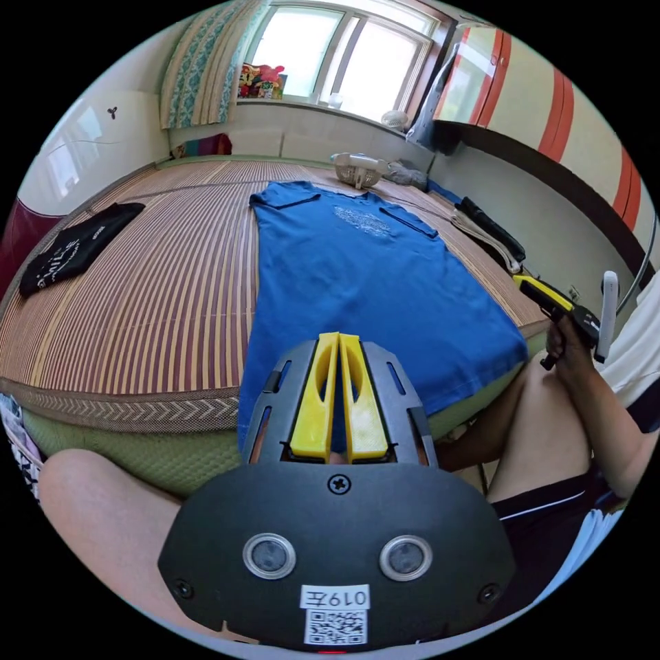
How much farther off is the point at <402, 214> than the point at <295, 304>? around 43.8 centimeters
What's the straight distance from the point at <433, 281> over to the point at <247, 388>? around 45.8 centimeters
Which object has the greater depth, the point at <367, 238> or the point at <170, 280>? the point at <367, 238>
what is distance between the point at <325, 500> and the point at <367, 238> around 54.0 centimeters
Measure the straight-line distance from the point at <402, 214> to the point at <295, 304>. around 74.3 centimeters
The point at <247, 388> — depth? around 19.6 centimeters
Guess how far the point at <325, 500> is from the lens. around 4.3 centimeters
